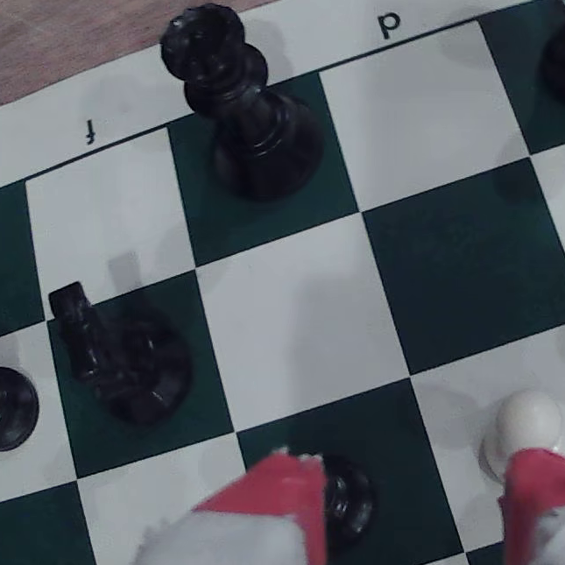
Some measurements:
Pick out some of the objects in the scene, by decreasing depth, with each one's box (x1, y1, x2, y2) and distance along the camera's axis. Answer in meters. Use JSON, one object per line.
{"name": "black chess pawn", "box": [160, 4, 324, 201], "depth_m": 0.220}
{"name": "black chess pawn", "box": [48, 282, 193, 426], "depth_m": 0.203}
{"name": "black chess pawn", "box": [322, 454, 376, 554], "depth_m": 0.201}

